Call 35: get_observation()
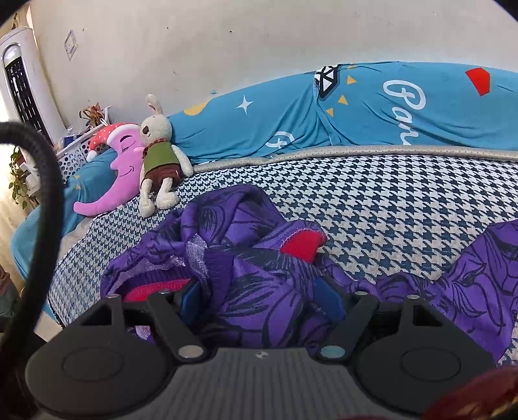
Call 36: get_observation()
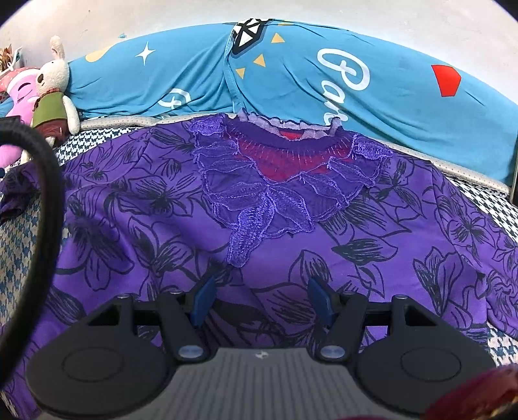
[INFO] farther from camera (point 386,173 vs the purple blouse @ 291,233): point 386,173
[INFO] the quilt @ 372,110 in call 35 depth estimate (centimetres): 38.8
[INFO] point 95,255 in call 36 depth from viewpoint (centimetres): 16.9
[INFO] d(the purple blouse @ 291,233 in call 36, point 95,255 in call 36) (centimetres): 17.7
